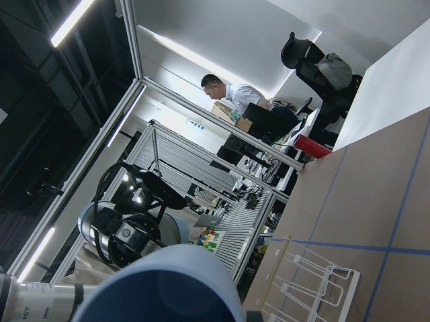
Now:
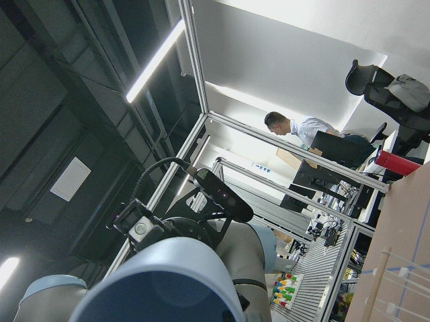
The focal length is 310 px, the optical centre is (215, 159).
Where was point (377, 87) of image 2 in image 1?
[308, 63]
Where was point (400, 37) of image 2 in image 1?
[335, 16]
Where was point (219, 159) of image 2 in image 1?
[152, 122]
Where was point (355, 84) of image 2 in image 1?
[290, 57]
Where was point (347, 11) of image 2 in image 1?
out of view
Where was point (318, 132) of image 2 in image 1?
[250, 104]
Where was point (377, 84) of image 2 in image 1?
[309, 59]
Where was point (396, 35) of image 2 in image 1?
[332, 14]
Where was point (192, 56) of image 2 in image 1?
[128, 22]
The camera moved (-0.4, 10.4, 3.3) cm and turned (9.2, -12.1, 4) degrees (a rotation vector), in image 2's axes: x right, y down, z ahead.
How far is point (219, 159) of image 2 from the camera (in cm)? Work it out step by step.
In image 1: (152, 122)
Lens distortion: small
Without the rotation = (152, 122) rotated by (-9.2, 12.1, -4) degrees = (218, 174)
Shift in y = 174 - 159 = 15 px
Pixels from centre = 174 - 159 = 15 px
Depth = (focal length × move down - pixels from centre × move ahead) / shift = (310 × 10.4 - 15 × 3.3) / 15 = (3224 - 49.5) / 15 = 3174.5 / 15 = 211.6 cm
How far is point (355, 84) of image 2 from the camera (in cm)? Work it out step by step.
In image 1: (290, 57)
Lens distortion: small
Without the rotation = (290, 57) rotated by (-9.2, 12.1, -4) degrees = (353, 97)
Shift in y = 97 - 84 = 13 px
Pixels from centre = 97 - 159 = -62 px
Depth = (focal length × move down - pixels from centre × move ahead) / shift = (310 × 10.4 - (-62) × 3.3) / 13 = (3224 - (-204.6)) / 13 = 3428.6 / 13 = 263.7 cm
